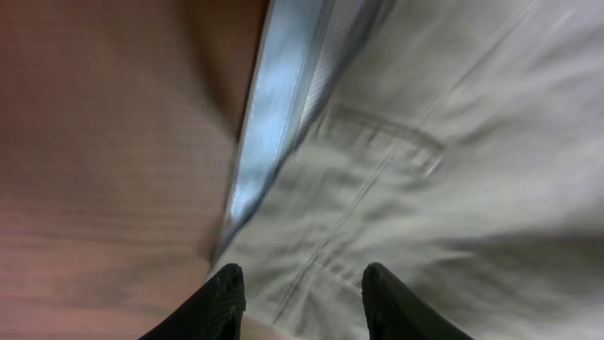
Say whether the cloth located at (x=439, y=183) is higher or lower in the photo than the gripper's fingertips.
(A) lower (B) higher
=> (B) higher
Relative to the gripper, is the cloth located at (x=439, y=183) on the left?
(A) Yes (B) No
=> (B) No
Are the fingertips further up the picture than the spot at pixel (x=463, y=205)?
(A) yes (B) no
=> (B) no
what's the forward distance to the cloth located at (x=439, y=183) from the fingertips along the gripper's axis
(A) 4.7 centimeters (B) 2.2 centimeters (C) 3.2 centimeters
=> (A) 4.7 centimeters
